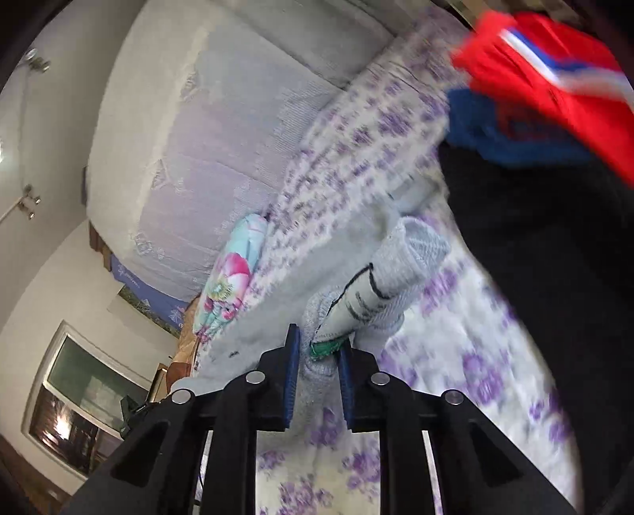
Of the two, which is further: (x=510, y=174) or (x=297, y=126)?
(x=297, y=126)

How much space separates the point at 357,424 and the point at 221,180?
3.219ft

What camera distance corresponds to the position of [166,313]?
1.642m

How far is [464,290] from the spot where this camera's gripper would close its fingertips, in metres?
0.123

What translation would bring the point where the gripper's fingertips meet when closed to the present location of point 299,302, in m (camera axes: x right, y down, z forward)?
(-0.034, 0.017, 0.285)

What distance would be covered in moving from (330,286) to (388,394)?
11.54 inches

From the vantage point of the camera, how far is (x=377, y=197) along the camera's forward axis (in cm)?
38.6

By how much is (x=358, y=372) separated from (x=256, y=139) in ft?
2.737

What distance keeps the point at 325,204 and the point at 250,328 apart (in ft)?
1.174

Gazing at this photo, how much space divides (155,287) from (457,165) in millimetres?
1639

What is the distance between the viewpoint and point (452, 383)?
13.5cm

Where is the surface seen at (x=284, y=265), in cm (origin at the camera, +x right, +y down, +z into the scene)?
(-8.7, -1.2, 61.6)

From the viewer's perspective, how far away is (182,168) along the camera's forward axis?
827mm

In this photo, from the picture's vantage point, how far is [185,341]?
999 millimetres

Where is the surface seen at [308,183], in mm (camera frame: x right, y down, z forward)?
(-31, -262, 704)

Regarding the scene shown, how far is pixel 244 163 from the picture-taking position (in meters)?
0.811

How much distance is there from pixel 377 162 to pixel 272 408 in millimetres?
525

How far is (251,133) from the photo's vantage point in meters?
0.709

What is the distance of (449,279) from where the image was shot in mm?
188

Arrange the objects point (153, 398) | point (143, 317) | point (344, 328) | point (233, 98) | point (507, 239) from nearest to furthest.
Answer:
point (344, 328)
point (507, 239)
point (233, 98)
point (153, 398)
point (143, 317)

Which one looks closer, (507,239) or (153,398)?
(507,239)

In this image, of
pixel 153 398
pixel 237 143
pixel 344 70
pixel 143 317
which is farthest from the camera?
pixel 143 317

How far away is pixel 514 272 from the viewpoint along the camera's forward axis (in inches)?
5.15

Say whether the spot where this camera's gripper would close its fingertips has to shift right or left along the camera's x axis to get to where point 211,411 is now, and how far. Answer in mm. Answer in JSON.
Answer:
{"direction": "left", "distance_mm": 36}

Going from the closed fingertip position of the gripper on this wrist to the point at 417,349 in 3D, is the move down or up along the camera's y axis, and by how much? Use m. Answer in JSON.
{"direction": "down", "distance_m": 0.028}

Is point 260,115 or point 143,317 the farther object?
point 143,317

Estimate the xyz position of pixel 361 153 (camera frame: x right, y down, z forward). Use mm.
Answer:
(105, -287, 544)
